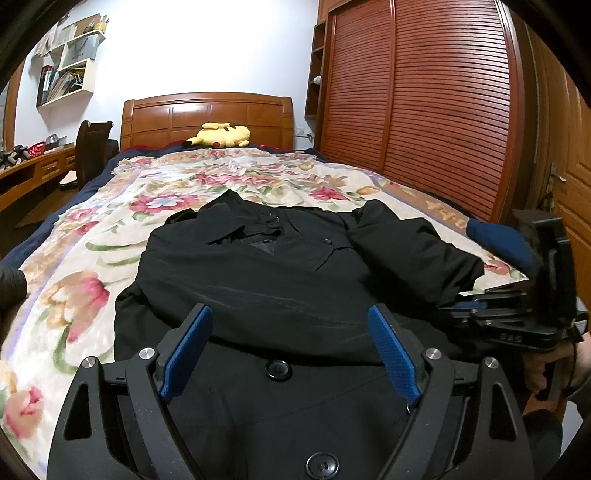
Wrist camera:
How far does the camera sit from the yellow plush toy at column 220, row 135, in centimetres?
135 cm.
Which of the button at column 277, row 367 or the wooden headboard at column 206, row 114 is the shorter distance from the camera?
The button.
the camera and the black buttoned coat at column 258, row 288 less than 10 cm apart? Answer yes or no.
No.
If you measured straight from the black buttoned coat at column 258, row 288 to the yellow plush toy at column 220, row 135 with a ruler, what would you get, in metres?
1.42 m.
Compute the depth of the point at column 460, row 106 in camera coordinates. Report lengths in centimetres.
58 cm.
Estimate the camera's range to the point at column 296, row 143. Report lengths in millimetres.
1844 mm.
